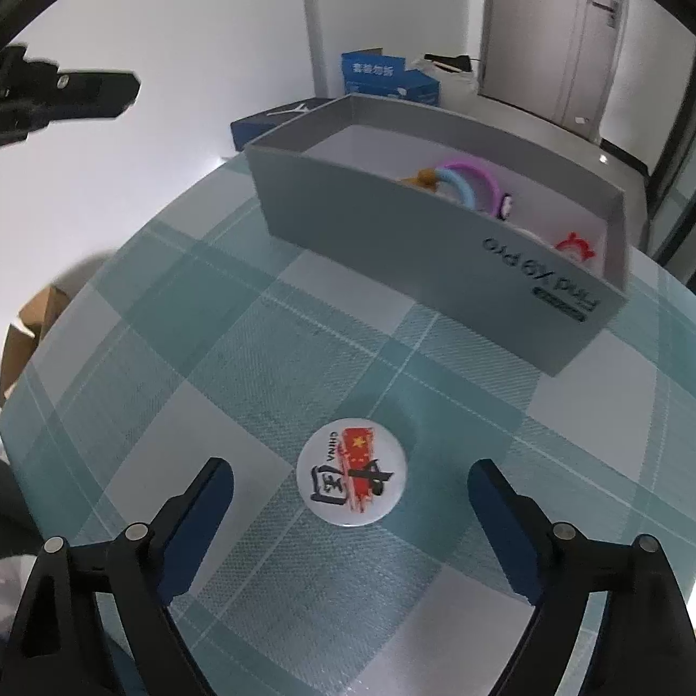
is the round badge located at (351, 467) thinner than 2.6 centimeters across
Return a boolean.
False
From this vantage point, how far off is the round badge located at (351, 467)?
Close to 11.8 centimeters.
